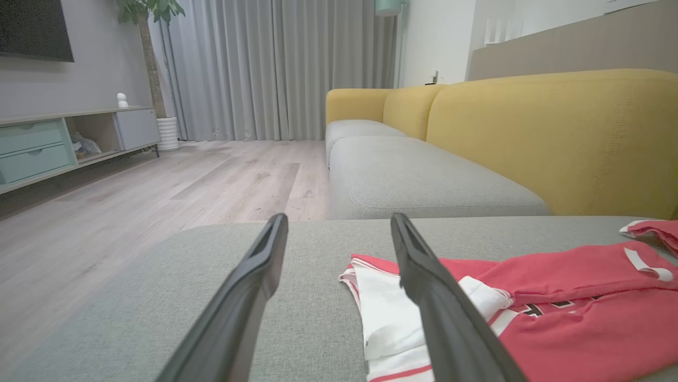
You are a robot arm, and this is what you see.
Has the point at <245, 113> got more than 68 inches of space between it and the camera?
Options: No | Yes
Yes
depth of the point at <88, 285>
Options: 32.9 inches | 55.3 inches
32.9 inches
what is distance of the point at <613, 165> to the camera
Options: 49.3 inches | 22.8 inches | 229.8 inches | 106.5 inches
22.8 inches
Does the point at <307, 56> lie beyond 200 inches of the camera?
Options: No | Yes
No
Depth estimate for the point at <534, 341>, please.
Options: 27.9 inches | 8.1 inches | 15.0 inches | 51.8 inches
8.1 inches
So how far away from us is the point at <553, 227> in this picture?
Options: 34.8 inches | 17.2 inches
17.2 inches
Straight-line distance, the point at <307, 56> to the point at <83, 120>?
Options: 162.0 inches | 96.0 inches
96.0 inches
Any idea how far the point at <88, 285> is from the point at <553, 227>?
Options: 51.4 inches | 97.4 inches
51.4 inches
